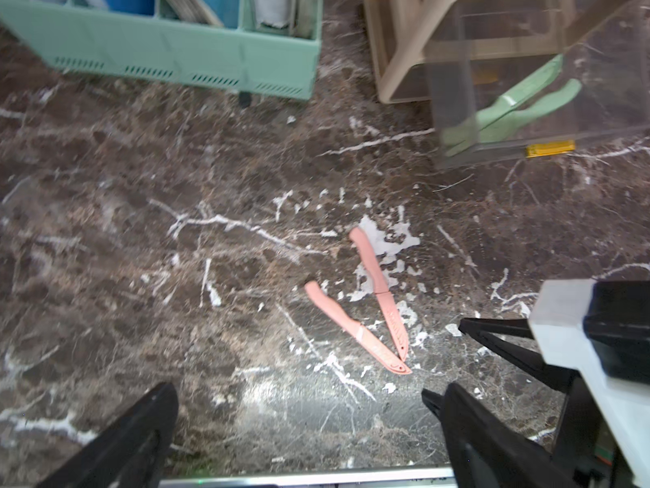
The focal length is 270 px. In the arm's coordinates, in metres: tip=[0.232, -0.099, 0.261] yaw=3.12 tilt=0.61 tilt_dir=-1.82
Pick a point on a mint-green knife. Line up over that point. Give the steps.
Mint-green knife: pixel (541, 78)
Where the gripper would land: (275, 313)
Gap right in the picture ≈ 0.288 m
Gap up in the picture ≈ 0.246 m
Picture right, in the arm's axes = (cos(yaw), sin(yaw)) = (cos(3.12), sin(3.12)) = (-1.000, 0.022)
Picture up, in the arm's axes = (-sin(yaw), cos(yaw)) = (-0.022, -1.000)
Move = gap right × picture right + gap up × picture up = 0.288 × (-1.000, 0.022) + 0.246 × (-0.022, -1.000) = (-0.293, -0.240) m
Goal = tip + move = (0.232, -0.099) + (-0.293, -0.240) = (-0.061, -0.339) m
Distance to move = √((-0.293)² + (-0.240)²) = 0.379 m
Already lined up (within 0.02 m)? 0.379 ≥ 0.02, so no
